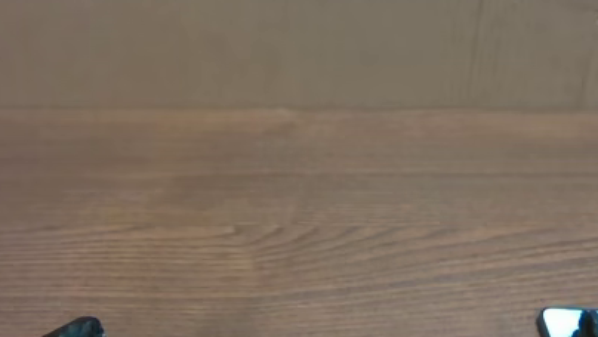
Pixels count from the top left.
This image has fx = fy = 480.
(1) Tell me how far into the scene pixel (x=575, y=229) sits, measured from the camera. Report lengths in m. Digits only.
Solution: 0.377
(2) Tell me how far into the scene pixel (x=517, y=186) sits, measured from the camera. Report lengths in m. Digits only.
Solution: 0.437
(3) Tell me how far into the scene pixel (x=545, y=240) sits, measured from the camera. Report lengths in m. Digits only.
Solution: 0.368
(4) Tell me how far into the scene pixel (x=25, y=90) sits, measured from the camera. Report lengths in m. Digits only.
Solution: 0.644
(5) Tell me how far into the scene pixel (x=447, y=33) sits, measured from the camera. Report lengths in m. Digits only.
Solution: 0.560
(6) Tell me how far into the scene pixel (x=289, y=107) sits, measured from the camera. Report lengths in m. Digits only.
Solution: 0.621
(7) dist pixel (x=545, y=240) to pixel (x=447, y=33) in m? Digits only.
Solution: 0.292
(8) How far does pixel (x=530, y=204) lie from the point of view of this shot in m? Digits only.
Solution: 0.412
